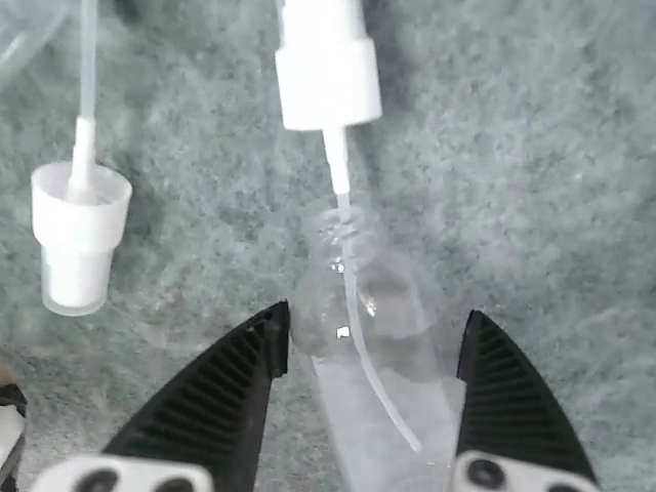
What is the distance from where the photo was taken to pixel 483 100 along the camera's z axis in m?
0.119

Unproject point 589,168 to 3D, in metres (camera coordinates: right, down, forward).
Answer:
(0.068, -0.021, 0.125)

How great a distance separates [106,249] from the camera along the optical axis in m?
0.133

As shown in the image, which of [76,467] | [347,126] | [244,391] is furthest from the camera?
[347,126]

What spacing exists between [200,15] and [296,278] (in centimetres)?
7.7

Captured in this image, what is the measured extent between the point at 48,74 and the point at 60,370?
0.106m

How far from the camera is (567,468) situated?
0.254 ft

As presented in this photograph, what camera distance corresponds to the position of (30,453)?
19.2cm

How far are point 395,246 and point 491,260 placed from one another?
0.096 ft

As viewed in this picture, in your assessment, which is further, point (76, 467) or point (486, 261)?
point (486, 261)

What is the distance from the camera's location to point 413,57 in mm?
116

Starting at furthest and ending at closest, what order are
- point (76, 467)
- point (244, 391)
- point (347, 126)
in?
point (347, 126)
point (244, 391)
point (76, 467)

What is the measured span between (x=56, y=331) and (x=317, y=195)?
107 millimetres

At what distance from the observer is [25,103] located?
12.8cm

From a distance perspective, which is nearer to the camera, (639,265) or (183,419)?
(183,419)

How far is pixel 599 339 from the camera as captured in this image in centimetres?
14.7

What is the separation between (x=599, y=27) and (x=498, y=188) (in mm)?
44

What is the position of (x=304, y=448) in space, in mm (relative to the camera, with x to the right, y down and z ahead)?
(-13, 78, 180)

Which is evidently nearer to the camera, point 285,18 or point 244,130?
point 285,18

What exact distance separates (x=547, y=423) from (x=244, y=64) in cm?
10.8

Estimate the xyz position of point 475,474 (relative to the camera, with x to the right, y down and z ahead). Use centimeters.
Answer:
(2.2, 3.7, 7.5)

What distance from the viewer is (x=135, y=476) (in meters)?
0.073

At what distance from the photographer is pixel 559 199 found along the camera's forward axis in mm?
129
